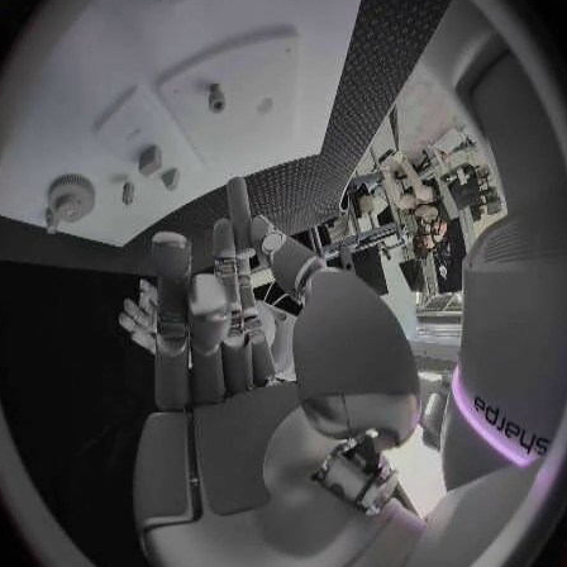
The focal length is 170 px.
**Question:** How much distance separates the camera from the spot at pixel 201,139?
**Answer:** The spot at pixel 201,139 sits about 14.3 cm away.

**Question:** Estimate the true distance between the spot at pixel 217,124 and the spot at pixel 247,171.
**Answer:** approx 9.4 cm

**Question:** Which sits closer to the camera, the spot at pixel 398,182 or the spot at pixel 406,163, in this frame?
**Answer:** That's the spot at pixel 406,163.

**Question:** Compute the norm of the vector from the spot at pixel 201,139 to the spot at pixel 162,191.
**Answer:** Best guess: 9.2 cm.

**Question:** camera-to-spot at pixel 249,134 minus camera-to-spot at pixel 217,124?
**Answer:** Close to 3.0 cm.

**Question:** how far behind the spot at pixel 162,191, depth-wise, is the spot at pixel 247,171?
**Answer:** Just about 4.2 cm.

